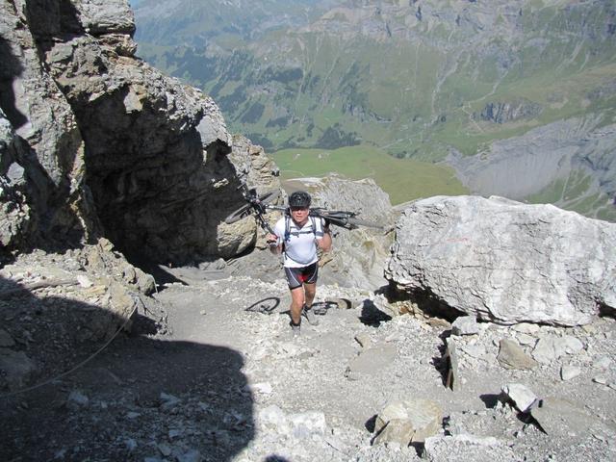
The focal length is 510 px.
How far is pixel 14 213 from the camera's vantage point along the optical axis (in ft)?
43.1

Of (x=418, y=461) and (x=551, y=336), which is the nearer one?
(x=418, y=461)

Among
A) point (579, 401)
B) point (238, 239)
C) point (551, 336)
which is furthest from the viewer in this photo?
point (238, 239)

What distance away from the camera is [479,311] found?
40.4 feet

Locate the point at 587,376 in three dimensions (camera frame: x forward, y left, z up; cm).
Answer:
(988, -543, -283)

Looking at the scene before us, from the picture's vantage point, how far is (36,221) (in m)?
14.3

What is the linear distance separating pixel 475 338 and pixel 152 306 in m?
10.4

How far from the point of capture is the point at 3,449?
7031 millimetres

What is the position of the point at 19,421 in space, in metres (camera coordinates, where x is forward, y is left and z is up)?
(7.71, 4.37, -2.88)

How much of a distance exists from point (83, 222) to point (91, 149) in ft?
18.9

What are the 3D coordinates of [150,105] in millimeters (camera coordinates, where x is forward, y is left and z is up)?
(22469, 6950, 5547)

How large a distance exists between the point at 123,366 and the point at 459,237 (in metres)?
8.67

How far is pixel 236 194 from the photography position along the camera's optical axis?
107ft

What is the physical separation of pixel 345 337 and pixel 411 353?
2306 mm

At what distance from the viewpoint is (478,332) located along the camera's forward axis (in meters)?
12.0

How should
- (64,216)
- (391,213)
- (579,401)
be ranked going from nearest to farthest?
(579,401)
(64,216)
(391,213)

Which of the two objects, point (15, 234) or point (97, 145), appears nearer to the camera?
point (15, 234)

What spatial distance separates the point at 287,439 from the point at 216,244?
24.9 m

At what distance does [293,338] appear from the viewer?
1421 centimetres

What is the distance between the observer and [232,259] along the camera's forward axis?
34688 mm

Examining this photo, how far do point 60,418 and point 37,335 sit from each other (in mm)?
3126

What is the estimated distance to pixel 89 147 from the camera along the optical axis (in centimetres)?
2203

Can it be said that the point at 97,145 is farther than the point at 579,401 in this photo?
Yes
